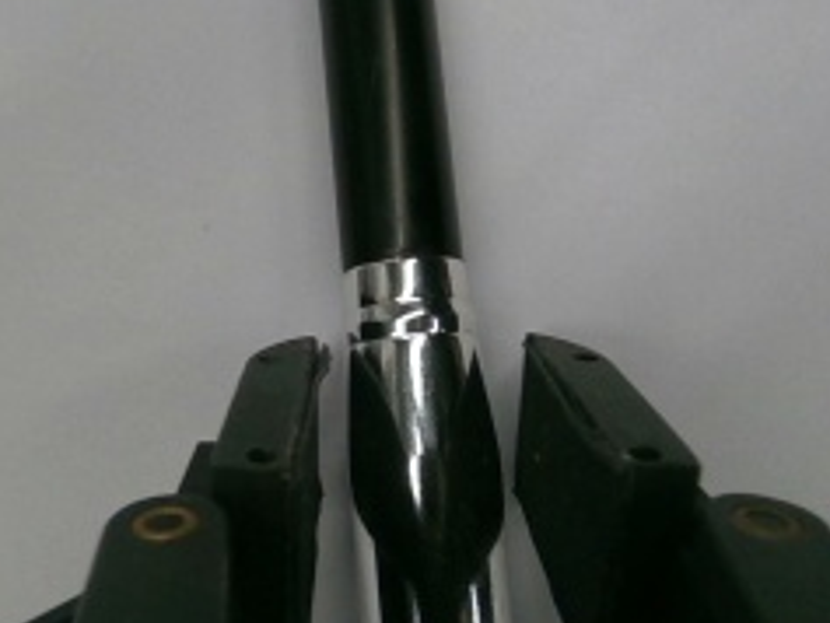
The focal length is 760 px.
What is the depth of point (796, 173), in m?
0.110
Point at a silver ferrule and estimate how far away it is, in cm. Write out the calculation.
Pixel: (422, 446)
Edges: (350, 468), (494, 459)
Size in pixels = sqrt((494 - 350)^2 + (468 - 459)^2) = 144 px
Real size: about 1.6 cm
Distance from the camera = focal length * real size / size in pixels = 760 * 1.6 / 144 = 8.4 cm
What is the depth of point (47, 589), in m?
0.118
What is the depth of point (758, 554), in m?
0.064
